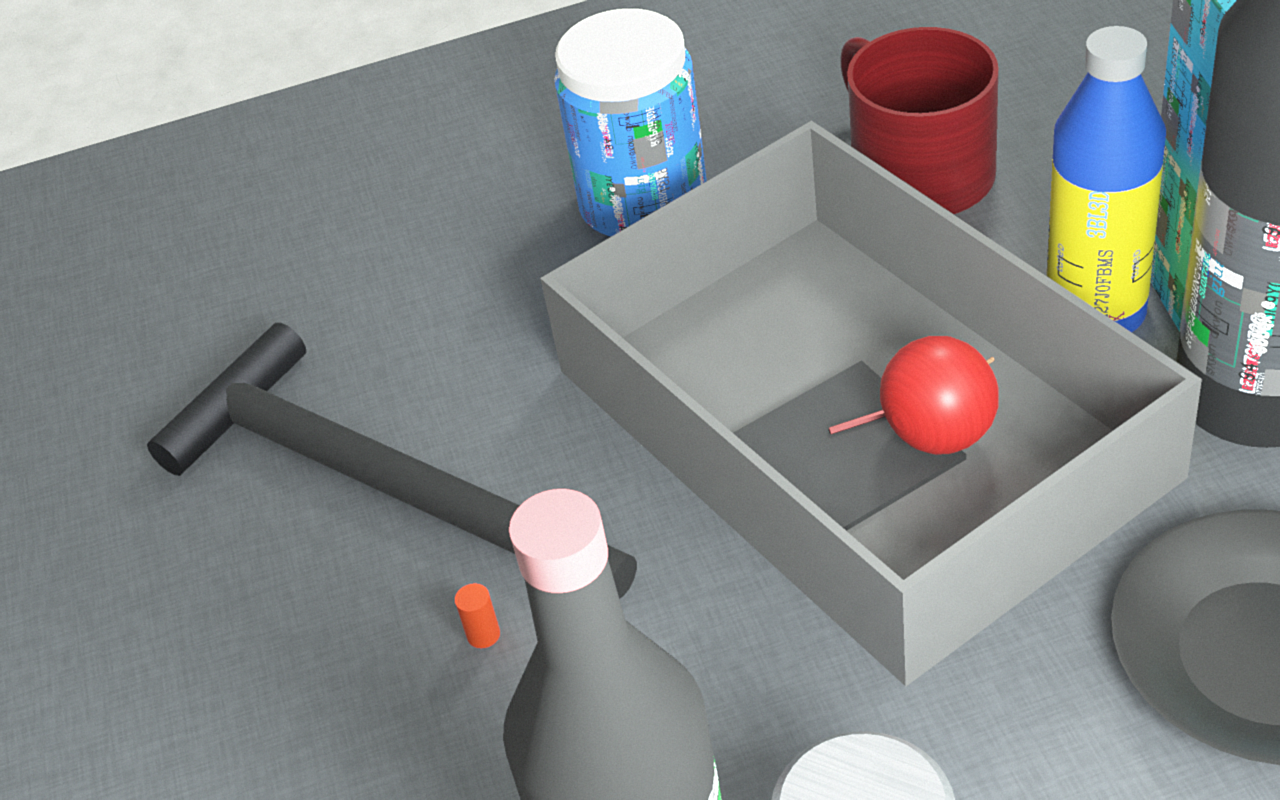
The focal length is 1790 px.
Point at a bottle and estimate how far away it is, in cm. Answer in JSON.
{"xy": [1107, 181], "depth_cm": 94.4}
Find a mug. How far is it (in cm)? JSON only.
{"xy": [926, 83], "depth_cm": 115.0}
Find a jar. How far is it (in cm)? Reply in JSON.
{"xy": [628, 116], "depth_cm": 106.1}
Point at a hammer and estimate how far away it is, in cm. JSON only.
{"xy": [334, 446], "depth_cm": 101.2}
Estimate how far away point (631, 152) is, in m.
1.08
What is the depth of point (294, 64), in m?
2.49
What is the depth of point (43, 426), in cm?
108.7
